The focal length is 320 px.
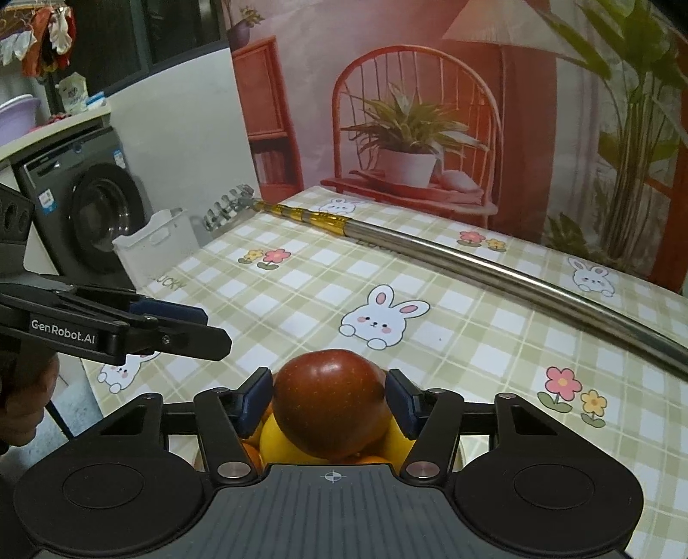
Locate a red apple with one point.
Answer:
(331,404)

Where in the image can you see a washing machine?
(90, 201)

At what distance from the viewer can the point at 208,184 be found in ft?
4.42

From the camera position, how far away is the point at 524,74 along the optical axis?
1.380ft

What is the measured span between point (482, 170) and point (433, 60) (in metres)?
0.27

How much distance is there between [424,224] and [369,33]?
47.4 cm

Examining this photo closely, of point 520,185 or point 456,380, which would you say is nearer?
point 456,380

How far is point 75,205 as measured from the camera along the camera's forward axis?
95.9cm

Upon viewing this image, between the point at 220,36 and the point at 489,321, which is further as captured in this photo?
the point at 220,36

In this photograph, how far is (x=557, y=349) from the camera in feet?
0.93

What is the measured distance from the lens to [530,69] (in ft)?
1.33

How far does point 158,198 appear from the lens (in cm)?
141.6

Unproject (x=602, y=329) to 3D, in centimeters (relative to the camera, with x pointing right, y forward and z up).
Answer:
(31.5, 27.5, -3.2)

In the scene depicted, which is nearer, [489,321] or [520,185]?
[489,321]

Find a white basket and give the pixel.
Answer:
[155, 245]

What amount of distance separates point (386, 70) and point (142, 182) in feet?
4.43

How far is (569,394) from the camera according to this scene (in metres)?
0.24

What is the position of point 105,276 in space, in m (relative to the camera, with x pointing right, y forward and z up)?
(-0.966, 1.134, 0.108)

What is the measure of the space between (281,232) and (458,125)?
0.44 meters

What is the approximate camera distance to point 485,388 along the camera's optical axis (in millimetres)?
268
